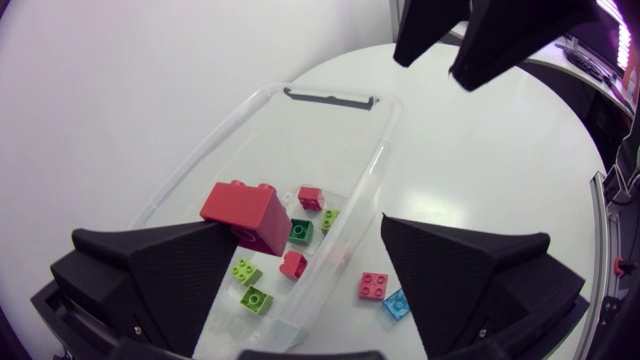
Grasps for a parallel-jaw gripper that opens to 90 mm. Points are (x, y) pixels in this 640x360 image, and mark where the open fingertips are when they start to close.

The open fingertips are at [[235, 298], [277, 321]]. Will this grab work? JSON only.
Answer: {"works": true}

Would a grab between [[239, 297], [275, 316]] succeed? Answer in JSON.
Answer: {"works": true}

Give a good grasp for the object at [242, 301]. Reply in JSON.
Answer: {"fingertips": [[239, 293], [283, 305]]}

